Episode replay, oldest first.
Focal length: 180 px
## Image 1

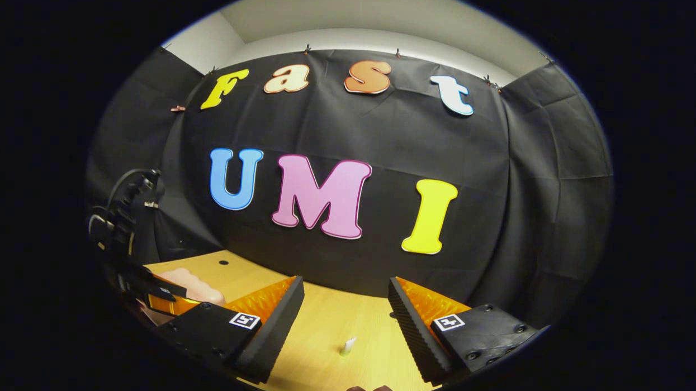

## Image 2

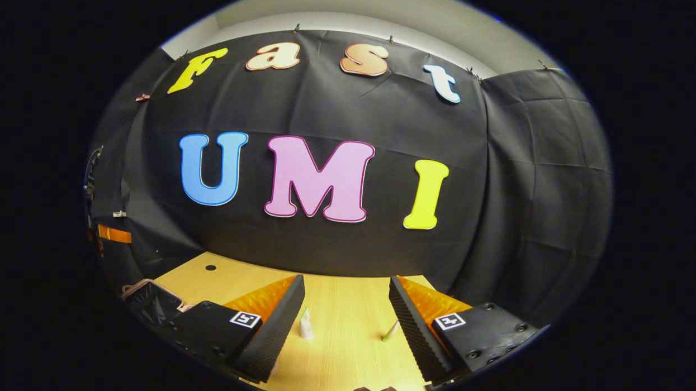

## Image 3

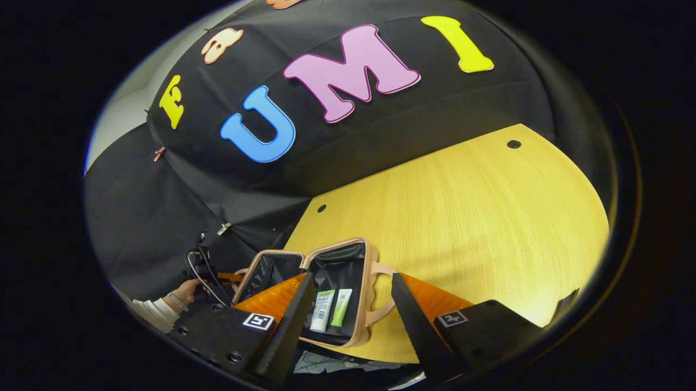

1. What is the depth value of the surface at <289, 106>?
That's 54.4 centimetres.
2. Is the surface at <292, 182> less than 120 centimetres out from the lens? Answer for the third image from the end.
yes
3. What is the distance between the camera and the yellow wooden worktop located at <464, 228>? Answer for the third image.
Somewhere near 36.2 centimetres.
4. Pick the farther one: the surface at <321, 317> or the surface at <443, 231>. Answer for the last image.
Probably the surface at <443, 231>.
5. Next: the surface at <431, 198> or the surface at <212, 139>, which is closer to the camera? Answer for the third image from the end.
Should be the surface at <431, 198>.
